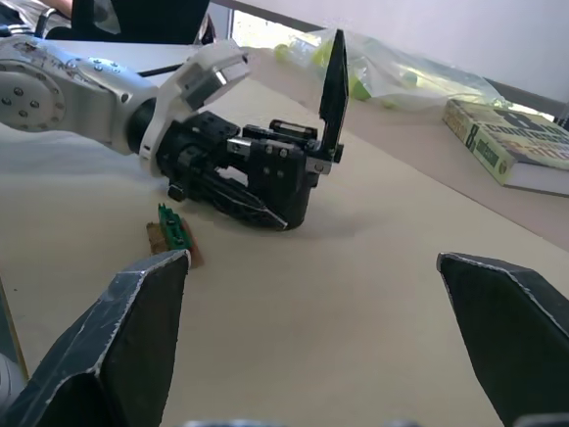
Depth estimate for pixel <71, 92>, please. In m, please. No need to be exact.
Looks like 0.27 metres.

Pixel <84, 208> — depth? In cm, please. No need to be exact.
I'd estimate 27 centimetres.

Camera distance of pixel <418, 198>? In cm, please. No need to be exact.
It's roughly 36 centimetres from the lens.

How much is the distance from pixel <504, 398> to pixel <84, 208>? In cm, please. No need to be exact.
About 27 centimetres.

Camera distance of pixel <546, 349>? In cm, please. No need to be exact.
Pixel <546, 349> sits about 6 centimetres away.

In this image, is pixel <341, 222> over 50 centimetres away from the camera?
no

